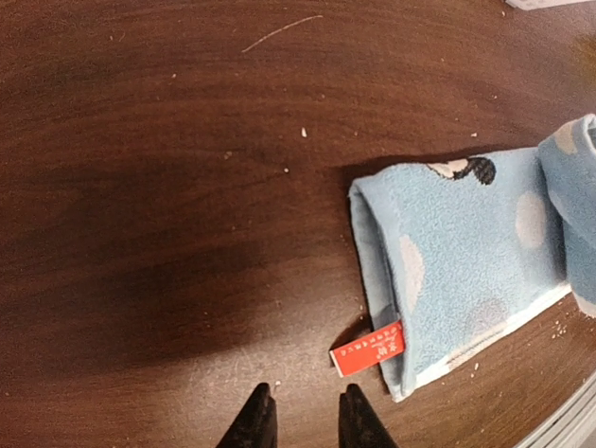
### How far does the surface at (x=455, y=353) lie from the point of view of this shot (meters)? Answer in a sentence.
From the lens, the surface at (x=455, y=353) is about 0.172m away.

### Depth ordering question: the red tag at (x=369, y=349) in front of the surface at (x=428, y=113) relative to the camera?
Yes

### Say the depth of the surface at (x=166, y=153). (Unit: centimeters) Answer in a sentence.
Seen from the camera, the surface at (x=166, y=153) lies at a depth of 13.6cm.

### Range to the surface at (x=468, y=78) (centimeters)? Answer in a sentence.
The camera is separated from the surface at (x=468, y=78) by 19.0cm.

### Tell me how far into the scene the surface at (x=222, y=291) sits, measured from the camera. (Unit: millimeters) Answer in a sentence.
The z-distance from the camera to the surface at (x=222, y=291) is 142mm.

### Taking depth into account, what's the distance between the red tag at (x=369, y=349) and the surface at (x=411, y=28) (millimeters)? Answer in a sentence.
The segment joining the red tag at (x=369, y=349) and the surface at (x=411, y=28) has a length of 201mm.

